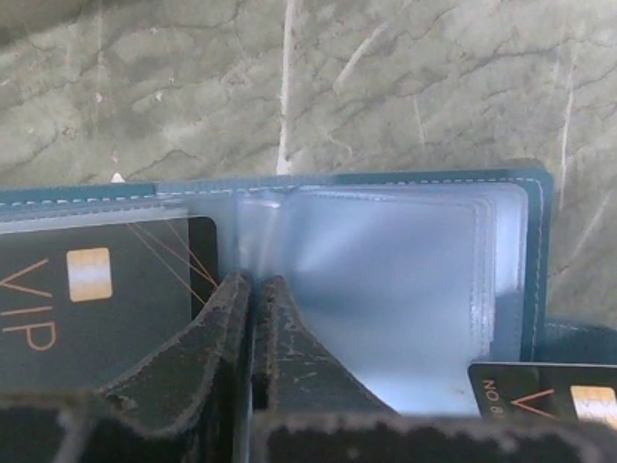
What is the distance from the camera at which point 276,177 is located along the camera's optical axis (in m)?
0.150

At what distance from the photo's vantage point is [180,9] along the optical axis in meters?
0.136

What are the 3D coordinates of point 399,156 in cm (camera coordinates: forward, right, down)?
(15.7, 2.2, -1.8)

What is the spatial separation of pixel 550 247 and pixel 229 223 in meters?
0.089

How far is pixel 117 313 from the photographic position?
13.5 centimetres

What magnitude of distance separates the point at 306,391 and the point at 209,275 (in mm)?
63

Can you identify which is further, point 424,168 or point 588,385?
point 424,168

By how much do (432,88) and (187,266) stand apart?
7.2 cm

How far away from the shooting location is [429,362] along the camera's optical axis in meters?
0.152

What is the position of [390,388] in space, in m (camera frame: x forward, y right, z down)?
(0.153, 0.019, 0.037)

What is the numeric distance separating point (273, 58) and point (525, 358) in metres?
0.096

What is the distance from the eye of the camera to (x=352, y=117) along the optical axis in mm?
152

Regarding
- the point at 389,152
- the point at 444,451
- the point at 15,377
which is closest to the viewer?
the point at 444,451

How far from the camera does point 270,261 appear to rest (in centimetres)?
14.9

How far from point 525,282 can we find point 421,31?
2.58 inches

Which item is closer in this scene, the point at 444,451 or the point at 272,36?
the point at 444,451

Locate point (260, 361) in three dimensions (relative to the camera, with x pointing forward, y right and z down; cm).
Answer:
(9.5, -0.7, 1.9)

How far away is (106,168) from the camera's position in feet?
0.458

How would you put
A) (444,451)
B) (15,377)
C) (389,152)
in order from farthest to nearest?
1. (389,152)
2. (15,377)
3. (444,451)

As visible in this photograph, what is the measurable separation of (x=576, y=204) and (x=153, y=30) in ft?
0.385

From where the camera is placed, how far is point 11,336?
129mm

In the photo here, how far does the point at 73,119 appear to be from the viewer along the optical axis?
0.444 feet

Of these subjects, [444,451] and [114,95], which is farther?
[114,95]
